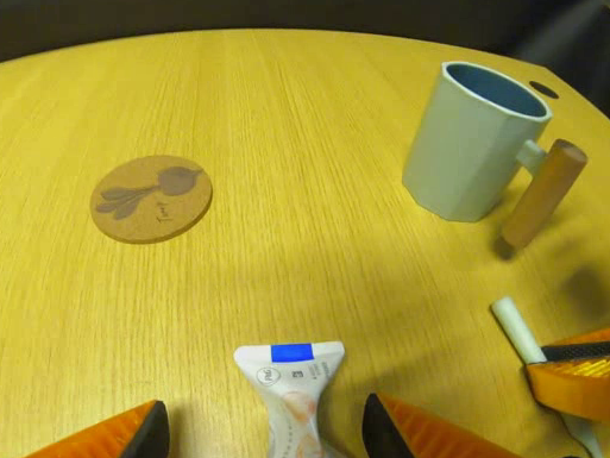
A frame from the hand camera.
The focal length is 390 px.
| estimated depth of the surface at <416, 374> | 18.3cm |
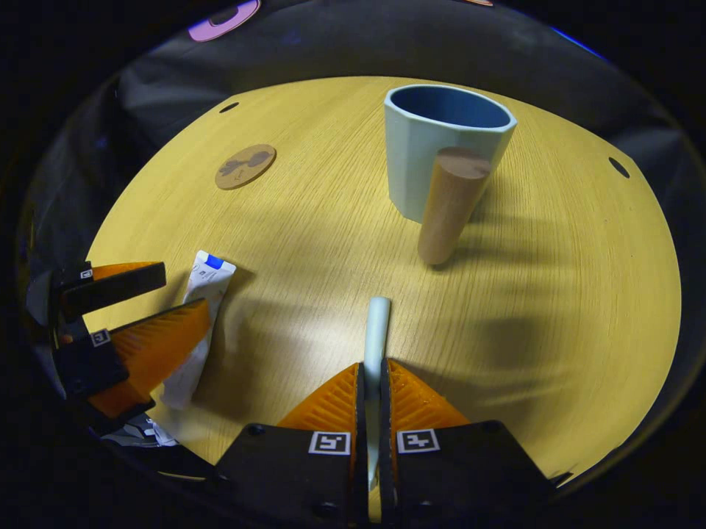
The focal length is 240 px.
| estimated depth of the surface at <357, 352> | 14.2cm |
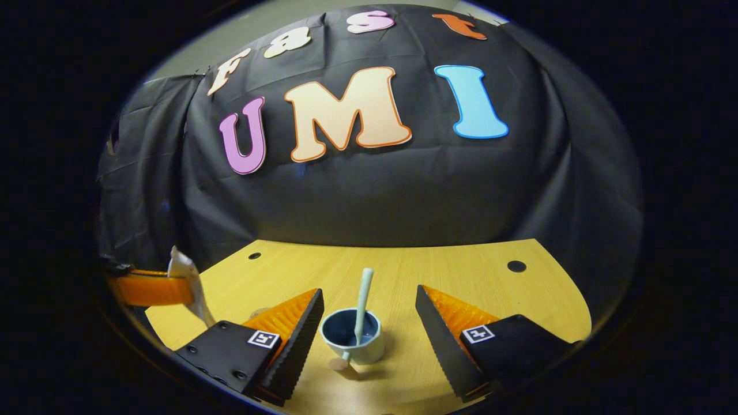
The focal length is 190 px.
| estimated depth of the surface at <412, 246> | 55.6cm |
